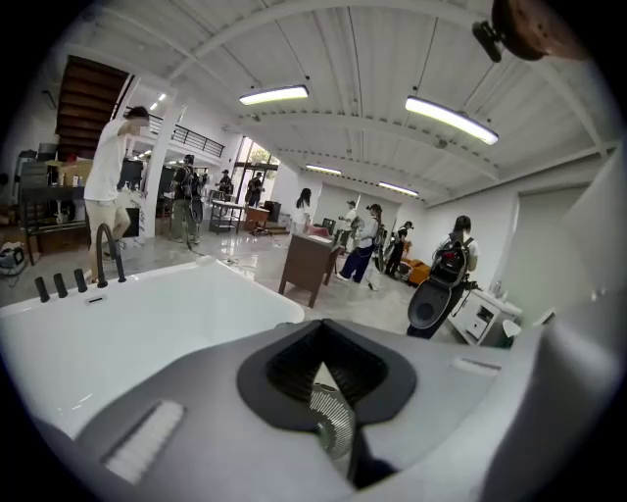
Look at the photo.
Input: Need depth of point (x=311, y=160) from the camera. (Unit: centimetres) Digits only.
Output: 418.6
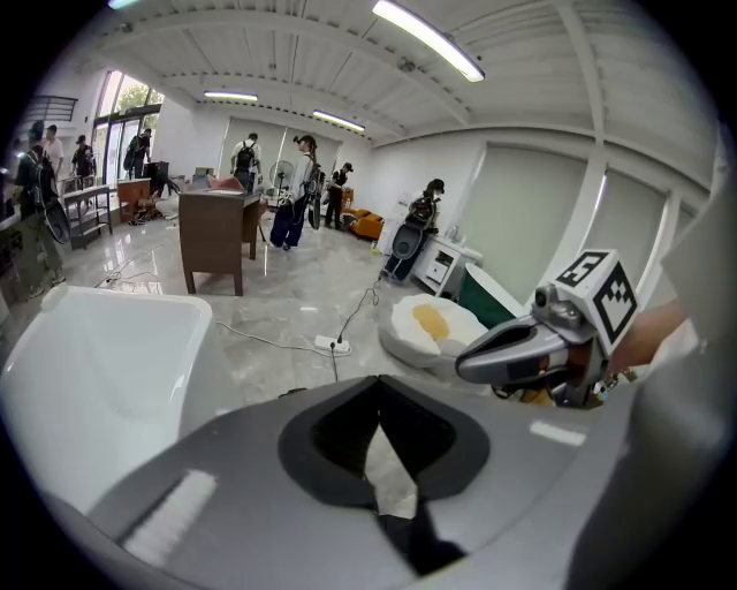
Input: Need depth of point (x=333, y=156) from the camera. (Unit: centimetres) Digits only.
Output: 439.7
